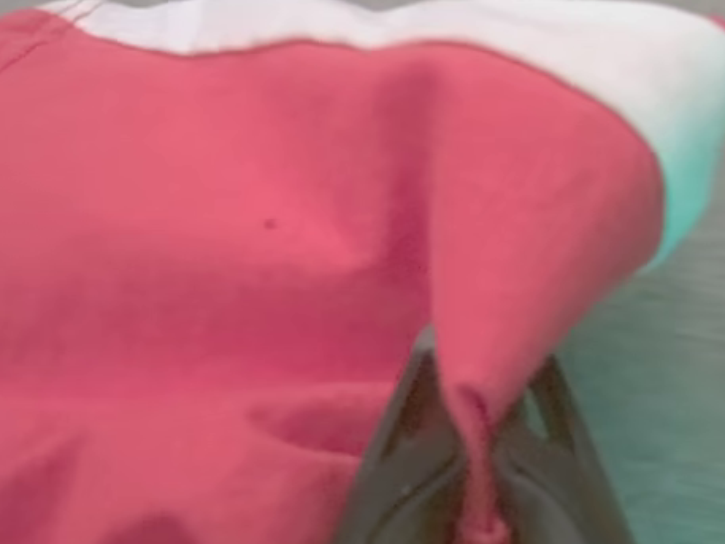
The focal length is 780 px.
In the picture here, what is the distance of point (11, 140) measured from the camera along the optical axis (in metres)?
0.17

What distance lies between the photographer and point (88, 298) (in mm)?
135

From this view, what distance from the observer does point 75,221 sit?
5.69 inches

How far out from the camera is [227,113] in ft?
0.49

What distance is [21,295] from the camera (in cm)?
14.0

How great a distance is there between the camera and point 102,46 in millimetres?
176

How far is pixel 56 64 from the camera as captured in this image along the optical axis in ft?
0.58
